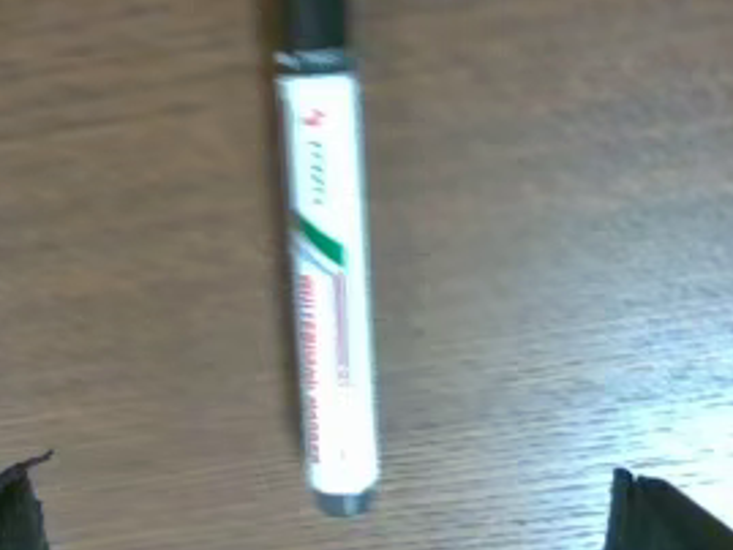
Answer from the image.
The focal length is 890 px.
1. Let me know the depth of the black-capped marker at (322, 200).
17.9cm.
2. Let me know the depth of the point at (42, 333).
20.4cm.
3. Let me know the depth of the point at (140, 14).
18.0cm.
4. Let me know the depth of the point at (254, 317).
20.4cm.
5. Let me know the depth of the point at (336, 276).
18.5cm.
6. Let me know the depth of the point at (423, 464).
21.9cm.
